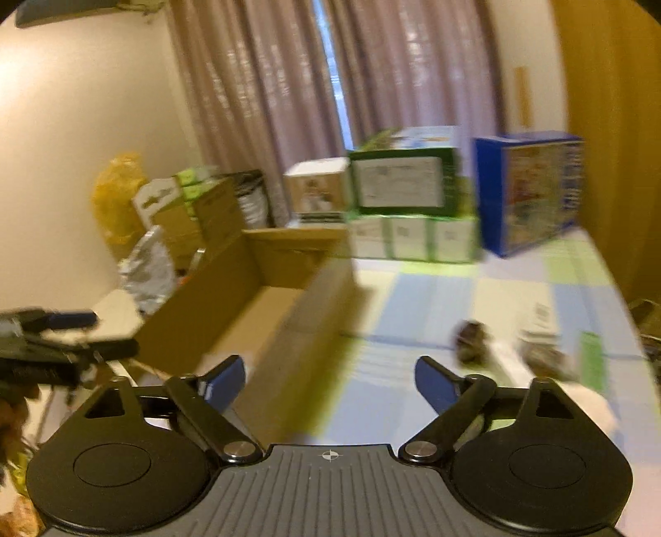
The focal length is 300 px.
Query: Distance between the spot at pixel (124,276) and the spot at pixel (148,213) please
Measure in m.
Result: 0.434m
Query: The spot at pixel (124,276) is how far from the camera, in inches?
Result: 41.7in
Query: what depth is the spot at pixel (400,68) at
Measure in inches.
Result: 46.8in
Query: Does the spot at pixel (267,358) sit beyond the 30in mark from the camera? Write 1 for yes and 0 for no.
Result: 0
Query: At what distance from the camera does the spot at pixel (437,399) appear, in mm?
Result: 102mm
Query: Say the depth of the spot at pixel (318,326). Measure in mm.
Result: 398mm
